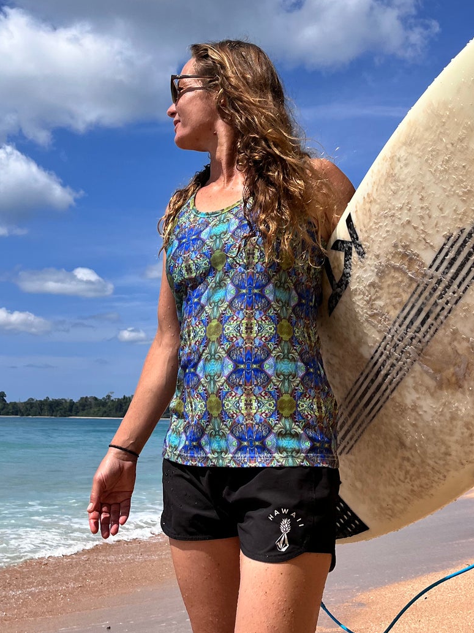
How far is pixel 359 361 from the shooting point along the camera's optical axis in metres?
2.24

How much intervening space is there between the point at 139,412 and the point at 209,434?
1.38ft

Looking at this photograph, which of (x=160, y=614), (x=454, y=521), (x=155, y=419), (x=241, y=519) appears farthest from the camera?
(x=454, y=521)

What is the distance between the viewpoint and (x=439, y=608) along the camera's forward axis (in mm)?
4059

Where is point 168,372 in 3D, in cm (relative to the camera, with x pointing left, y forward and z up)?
(17, 209, -14)

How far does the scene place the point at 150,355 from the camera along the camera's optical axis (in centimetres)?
212

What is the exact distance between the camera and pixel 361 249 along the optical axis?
2133mm

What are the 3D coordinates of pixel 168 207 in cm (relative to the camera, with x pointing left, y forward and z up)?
(18, 211, 29)

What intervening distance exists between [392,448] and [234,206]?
0.86 m

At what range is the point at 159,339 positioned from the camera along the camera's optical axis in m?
2.09

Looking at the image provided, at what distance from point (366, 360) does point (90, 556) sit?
547 centimetres

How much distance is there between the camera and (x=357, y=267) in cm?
211

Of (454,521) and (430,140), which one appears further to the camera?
(454,521)

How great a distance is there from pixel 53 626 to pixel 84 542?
128 inches

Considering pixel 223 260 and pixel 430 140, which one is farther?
pixel 430 140

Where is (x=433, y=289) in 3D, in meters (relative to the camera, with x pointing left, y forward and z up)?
(-0.52, 2.19, 0.07)

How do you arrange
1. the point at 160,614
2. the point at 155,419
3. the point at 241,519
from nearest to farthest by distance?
the point at 241,519 → the point at 155,419 → the point at 160,614

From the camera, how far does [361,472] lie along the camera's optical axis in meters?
2.36

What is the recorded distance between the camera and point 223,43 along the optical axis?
6.75 ft

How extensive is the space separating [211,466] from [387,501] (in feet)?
2.62

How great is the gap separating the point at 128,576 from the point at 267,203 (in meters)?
4.91

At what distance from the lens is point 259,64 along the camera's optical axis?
80.4 inches

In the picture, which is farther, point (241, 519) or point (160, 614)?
point (160, 614)
